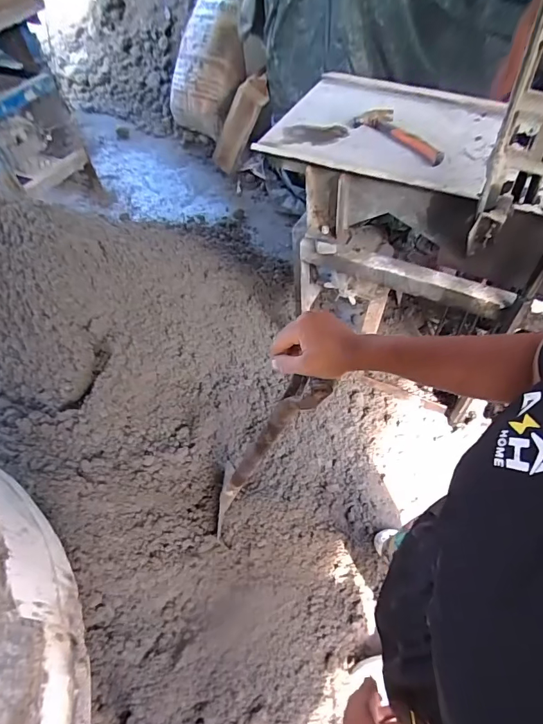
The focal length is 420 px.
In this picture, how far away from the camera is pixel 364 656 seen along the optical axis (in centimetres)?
106.4

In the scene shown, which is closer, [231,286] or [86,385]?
[86,385]

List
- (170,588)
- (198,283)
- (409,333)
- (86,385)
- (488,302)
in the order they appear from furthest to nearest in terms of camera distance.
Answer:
(409,333)
(198,283)
(86,385)
(488,302)
(170,588)

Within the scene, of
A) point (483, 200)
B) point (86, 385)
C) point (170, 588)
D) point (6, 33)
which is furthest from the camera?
point (6, 33)

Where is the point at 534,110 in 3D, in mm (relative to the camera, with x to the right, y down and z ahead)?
(473, -439, 780)

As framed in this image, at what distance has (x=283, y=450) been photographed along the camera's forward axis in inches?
54.45

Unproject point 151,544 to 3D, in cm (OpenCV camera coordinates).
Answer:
(-30.7, 48.0, 106.9)

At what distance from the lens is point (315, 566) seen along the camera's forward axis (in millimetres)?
1192

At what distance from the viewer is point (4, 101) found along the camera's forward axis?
2.24 m

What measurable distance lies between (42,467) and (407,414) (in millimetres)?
1239

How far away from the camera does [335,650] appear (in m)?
1.06

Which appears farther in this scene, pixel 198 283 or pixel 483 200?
pixel 198 283

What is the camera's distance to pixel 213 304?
1688 mm

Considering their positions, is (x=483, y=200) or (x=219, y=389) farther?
(x=219, y=389)

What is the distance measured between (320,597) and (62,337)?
42.05 inches

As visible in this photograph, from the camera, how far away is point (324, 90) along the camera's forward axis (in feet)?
4.93

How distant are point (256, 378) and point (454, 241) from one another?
794 mm

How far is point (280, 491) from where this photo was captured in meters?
1.29

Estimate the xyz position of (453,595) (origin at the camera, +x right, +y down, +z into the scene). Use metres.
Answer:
(0.126, 0.162, 0.259)

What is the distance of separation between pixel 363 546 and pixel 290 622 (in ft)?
1.13

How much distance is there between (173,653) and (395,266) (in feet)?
4.00

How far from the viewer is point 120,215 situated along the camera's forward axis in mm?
2647

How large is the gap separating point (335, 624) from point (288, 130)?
1437 millimetres
